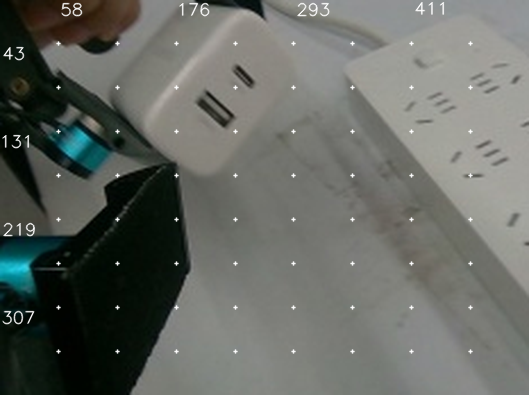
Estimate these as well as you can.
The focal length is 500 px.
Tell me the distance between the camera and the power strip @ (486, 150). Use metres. approx. 0.225 meters
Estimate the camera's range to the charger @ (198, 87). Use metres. approx. 0.136 meters
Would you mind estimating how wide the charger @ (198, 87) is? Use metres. approx. 0.046 meters
